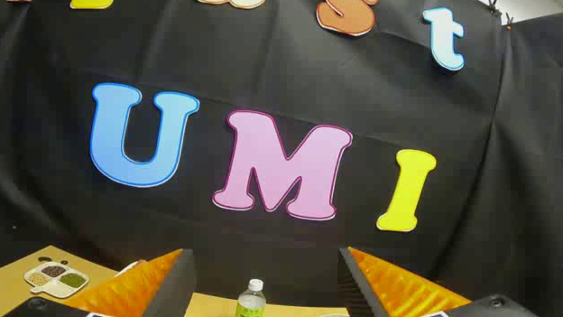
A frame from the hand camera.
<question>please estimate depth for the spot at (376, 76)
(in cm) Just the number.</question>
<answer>81.5</answer>
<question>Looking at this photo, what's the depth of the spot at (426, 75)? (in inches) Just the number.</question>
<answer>33.0</answer>
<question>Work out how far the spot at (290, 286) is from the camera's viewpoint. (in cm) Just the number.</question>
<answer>83.8</answer>
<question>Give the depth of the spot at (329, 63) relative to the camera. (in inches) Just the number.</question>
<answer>31.2</answer>
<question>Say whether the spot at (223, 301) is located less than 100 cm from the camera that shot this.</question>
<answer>yes</answer>
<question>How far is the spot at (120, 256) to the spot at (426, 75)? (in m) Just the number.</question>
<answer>1.163</answer>
